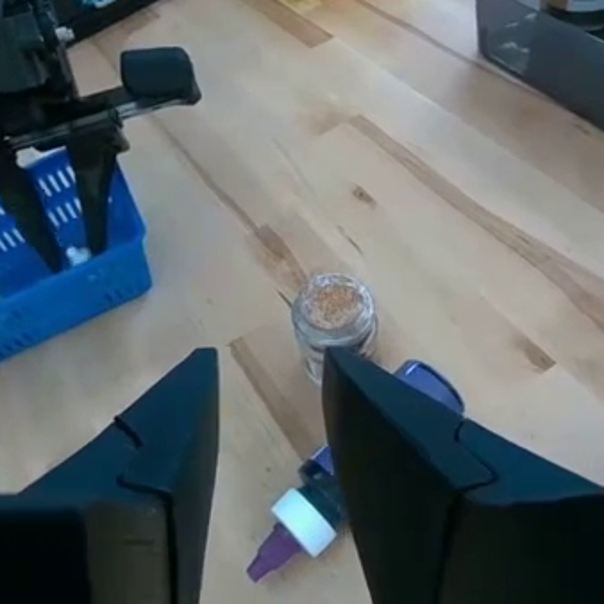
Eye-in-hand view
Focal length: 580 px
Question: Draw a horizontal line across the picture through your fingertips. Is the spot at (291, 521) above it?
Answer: No.

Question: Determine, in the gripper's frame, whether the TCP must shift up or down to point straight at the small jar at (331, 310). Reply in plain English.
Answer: In the gripper's frame, pointing straight at the small jar at (331, 310) requires the gripper to move down.

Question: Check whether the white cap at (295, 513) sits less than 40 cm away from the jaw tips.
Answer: yes

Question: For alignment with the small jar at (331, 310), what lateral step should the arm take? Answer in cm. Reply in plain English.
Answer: The sideways correction needed to align the end effector with the small jar at (331, 310) is 3.7 cm to the right.

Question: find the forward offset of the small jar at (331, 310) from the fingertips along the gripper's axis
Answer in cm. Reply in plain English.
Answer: To be level with the small jar at (331, 310), the gripper must still advance 15.0 cm.

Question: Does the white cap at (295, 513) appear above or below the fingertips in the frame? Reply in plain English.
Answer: In the frame, the white cap at (295, 513) is below the fingertips.

